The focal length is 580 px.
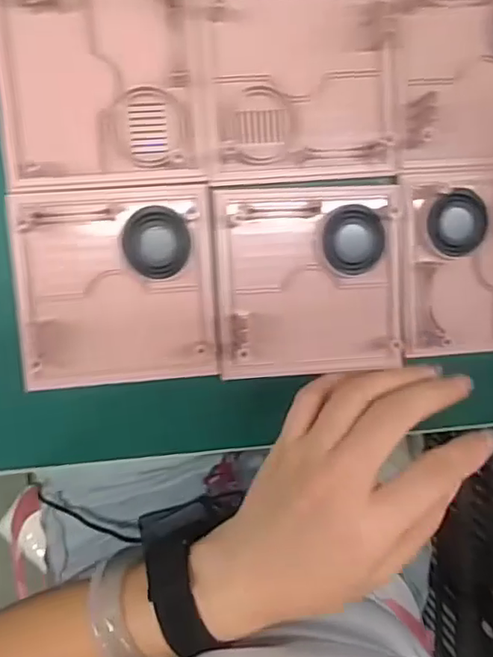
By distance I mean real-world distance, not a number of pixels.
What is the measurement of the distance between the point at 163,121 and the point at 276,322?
0.423ft

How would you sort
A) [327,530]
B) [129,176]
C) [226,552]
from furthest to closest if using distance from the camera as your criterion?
[129,176]
[226,552]
[327,530]

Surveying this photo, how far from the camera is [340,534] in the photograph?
246 millimetres

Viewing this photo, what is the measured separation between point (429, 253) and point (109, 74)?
20.7cm

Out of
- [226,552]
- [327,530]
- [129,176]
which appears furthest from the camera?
[129,176]

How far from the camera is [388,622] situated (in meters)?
0.38

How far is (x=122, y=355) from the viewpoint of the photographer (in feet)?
1.09

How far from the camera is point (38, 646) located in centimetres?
33.1

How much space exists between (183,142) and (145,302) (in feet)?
0.30

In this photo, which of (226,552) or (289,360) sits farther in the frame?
(289,360)

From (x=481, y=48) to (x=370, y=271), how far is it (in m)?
0.14

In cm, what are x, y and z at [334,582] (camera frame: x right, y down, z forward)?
(3.7, 10.8, 24.9)

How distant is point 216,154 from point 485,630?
68.5cm

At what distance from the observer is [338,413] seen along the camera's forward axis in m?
0.26

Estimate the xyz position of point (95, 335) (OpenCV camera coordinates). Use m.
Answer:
(-0.086, 0.004, 0.325)

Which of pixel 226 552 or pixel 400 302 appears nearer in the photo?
pixel 226 552

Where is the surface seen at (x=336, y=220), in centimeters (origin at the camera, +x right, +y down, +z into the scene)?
(5.1, -6.2, 33.0)

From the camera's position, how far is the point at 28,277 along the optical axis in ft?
1.02

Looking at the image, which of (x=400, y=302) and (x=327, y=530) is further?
(x=400, y=302)

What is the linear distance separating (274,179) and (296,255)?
45 mm

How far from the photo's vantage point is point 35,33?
29.9cm

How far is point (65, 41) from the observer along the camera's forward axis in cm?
30.2

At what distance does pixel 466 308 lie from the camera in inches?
13.87
